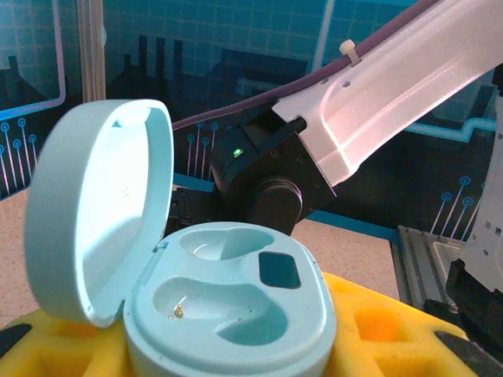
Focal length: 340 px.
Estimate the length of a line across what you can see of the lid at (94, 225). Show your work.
Physical size ~ 4.6 cm
Edge pixels: (79, 320), (114, 100)
Size in pixels = sqrt((114 - 79)**2 + (320 - 100)**2) = 223 px
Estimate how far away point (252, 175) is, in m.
0.198
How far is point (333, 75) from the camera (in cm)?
21.7
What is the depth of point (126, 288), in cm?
7.9
